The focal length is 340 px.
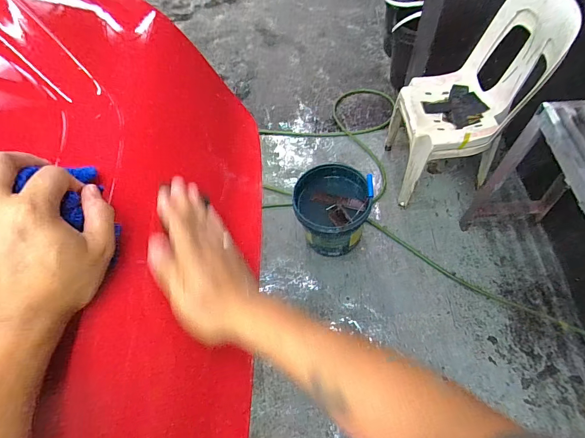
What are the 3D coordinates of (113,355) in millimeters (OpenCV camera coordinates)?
(-156, 120, 315)

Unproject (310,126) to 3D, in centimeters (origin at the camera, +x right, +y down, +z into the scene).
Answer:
(11.4, -55.8, 208.0)

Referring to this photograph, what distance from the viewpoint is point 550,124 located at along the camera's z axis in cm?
96.8

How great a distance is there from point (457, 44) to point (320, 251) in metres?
1.143

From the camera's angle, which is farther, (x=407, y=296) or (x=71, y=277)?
(x=407, y=296)

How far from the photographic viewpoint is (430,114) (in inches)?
56.40

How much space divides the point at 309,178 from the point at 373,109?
986 mm

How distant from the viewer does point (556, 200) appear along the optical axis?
4.596 feet

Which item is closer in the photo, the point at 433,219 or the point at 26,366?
the point at 26,366

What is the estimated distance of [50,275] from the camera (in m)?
0.274

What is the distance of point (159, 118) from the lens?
1.613 ft

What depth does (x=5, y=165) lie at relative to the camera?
0.944 ft

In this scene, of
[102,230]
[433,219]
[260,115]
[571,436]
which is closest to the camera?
[102,230]

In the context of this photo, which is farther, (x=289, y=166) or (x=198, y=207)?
(x=289, y=166)

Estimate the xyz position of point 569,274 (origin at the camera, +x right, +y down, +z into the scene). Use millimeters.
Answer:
(1238, 246, 1396)

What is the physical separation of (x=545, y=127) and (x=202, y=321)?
1.165 meters

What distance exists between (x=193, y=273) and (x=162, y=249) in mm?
41

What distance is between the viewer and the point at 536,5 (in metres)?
1.217

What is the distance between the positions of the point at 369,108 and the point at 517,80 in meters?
0.935

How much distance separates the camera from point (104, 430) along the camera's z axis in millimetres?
300

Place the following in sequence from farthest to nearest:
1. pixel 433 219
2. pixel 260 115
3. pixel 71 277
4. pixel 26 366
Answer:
pixel 260 115 → pixel 433 219 → pixel 71 277 → pixel 26 366

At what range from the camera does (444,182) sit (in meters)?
1.794

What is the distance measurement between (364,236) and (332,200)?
293mm
